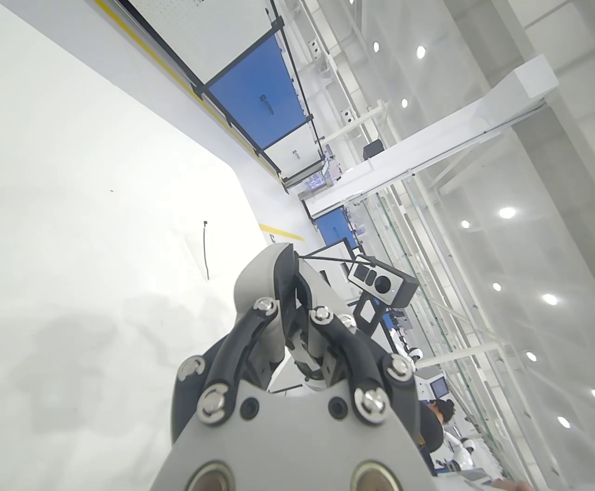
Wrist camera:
Relative to the camera, the spot at pixel (51, 8) sits at a depth of 0.8 meters.
The distance from the spot at pixel (56, 405) to the spot at pixel (507, 414) is 6.1 meters.
When the spot at pixel (375, 123) and the spot at pixel (439, 47) are compared by camera distance, the farther is the spot at pixel (375, 123).
